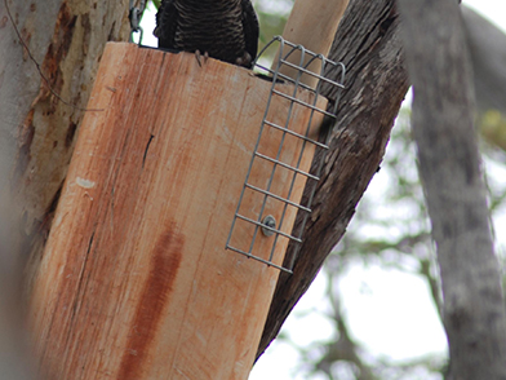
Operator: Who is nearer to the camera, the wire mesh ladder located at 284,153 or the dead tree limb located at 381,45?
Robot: The wire mesh ladder.
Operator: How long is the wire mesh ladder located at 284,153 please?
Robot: 39 centimeters.
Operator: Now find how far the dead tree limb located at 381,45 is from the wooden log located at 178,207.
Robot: 76 centimeters.
